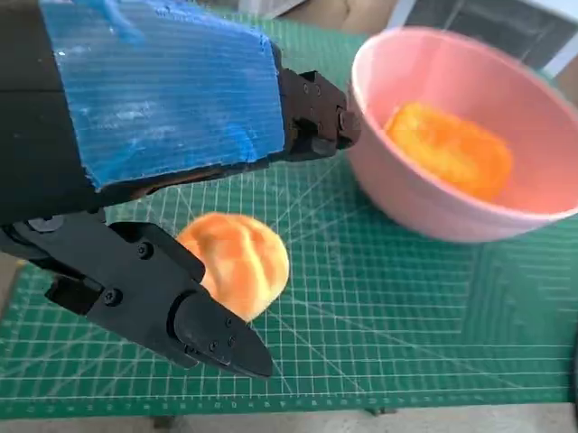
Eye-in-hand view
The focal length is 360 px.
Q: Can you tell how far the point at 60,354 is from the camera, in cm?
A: 19.5 centimeters.
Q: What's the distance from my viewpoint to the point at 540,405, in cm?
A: 23.9 centimeters.
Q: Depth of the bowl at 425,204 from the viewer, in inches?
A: 8.7 inches.
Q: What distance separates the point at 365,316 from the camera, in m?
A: 0.247 meters.
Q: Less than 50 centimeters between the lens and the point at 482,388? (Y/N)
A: Y.
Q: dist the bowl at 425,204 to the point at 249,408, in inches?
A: 6.3 inches.
